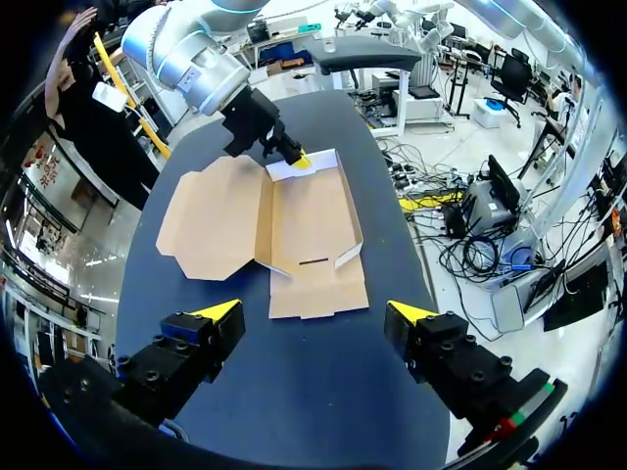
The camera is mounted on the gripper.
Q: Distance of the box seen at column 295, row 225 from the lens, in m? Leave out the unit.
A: 0.342
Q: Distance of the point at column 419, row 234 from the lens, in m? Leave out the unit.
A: 0.989
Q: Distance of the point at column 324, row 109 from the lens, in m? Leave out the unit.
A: 0.534
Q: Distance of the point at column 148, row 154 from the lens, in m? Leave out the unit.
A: 2.102
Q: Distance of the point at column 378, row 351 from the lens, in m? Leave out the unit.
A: 0.225
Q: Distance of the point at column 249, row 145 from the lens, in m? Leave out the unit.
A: 0.304
